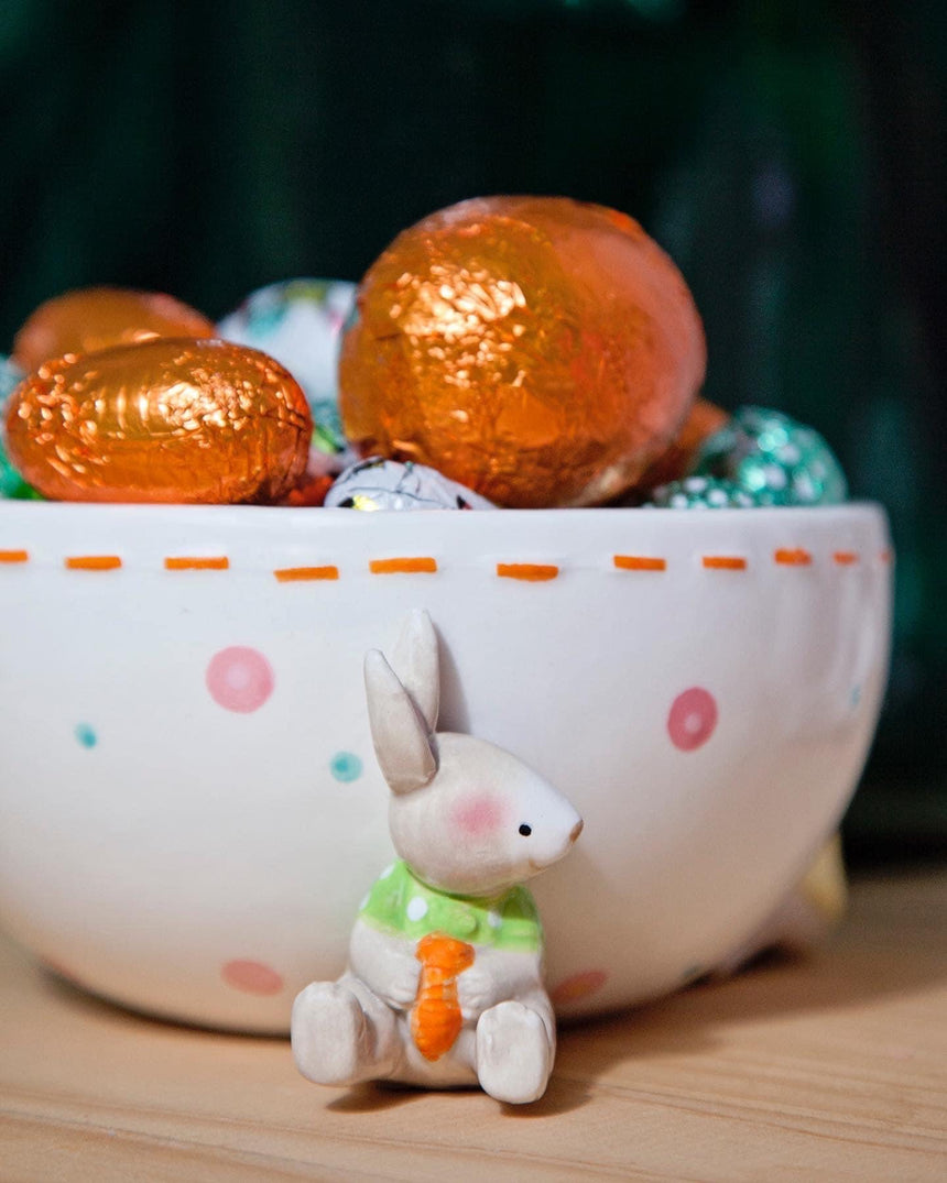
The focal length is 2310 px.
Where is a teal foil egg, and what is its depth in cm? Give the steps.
Position in the image: (773, 460)
Endpoints: (705, 440), (846, 482)
Size in the image = sqrt((846 - 705)^2 + (482 - 440)^2) = 147 px
Physical size: about 2.7 cm
Depth = focal length * physical size / size in the image = 2310 * 2.7 / 147 = 42.4 cm
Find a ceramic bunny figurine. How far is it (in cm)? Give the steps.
Position in the image: (442, 910)
Endpoints: (427, 615), (435, 1084)
Size in the image = sqrt((435 - 427)^2 + (1084 - 615)^2) = 469 px
Physical size: about 7.1 cm
Depth = focal length * physical size / size in the image = 2310 * 7.1 / 469 = 35.0 cm
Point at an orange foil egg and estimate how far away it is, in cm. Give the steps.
Position in the image: (524, 349)
Endpoints: (344, 349), (703, 352)
Size in the image = sqrt((703 - 344)^2 + (352 - 349)^2) = 359 px
Physical size: about 5.9 cm
Depth = focal length * physical size / size in the image = 2310 * 5.9 / 359 = 38.0 cm
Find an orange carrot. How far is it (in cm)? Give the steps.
Position in the image: (438, 994)
Endpoints: (431, 1059), (445, 935)
Size in the image = sqrt((445 - 431)^2 + (1059 - 935)^2) = 125 px
Physical size: about 1.9 cm
Depth = focal length * physical size / size in the image = 2310 * 1.9 / 125 = 35.1 cm
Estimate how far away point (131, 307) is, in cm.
44.9
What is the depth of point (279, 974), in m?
0.370
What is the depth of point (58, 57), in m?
0.549
